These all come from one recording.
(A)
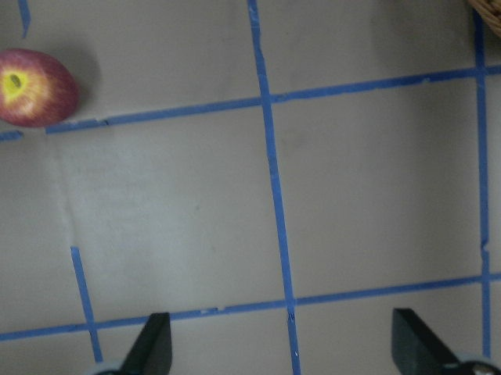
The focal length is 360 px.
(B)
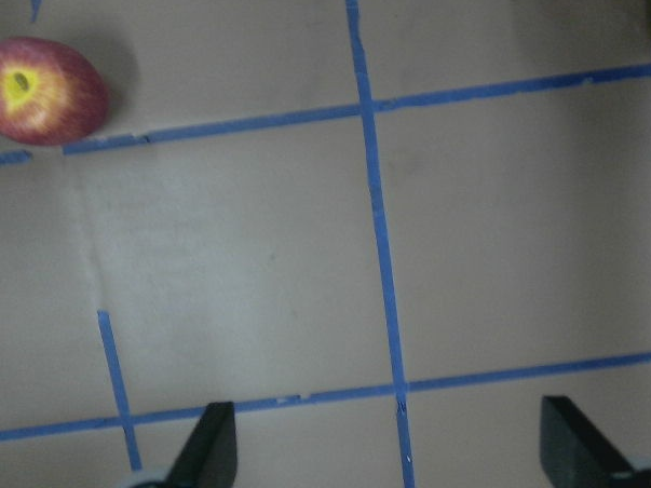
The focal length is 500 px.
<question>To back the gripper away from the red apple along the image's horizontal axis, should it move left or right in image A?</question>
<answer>Right</answer>
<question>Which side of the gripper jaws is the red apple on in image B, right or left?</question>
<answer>Left</answer>
